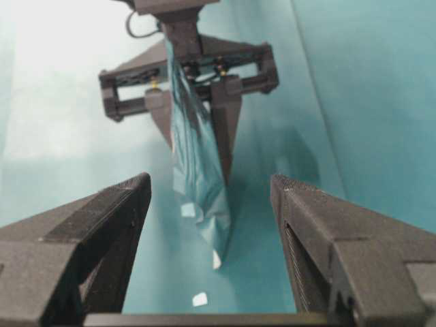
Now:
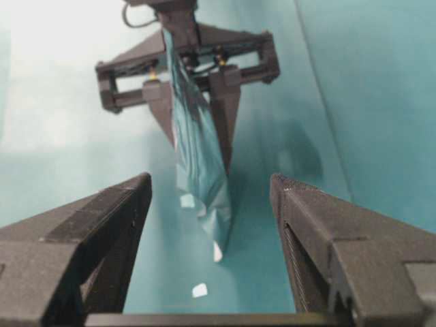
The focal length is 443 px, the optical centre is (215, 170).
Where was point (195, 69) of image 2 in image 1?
[196, 79]
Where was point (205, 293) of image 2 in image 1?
[205, 302]
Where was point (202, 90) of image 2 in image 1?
[203, 99]
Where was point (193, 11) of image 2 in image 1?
[195, 22]
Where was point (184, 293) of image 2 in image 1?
[185, 302]
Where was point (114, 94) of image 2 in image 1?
[116, 102]
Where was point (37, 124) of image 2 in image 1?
[40, 132]
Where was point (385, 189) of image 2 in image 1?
[384, 198]
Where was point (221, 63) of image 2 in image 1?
[222, 72]
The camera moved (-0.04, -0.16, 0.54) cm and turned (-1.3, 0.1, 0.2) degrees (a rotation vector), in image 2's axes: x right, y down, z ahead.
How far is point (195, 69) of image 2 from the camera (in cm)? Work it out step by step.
In image 1: (196, 79)
Lens distortion: small
With the camera's turn undone = (196, 79) rotated by (1.3, -0.1, -0.2) degrees = (195, 69)
Disparity in x = 195 - 195 = 0 px, too small to triangulate
Estimated depth ≈ 39.4 cm
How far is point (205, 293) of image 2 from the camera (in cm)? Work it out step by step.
In image 1: (205, 302)
Lens distortion: small
With the camera's turn undone = (205, 302) rotated by (1.3, -0.1, -0.2) degrees = (205, 291)
Disparity in y = 291 - 293 = -2 px, too small to triangulate
Estimated depth ≈ 38.0 cm
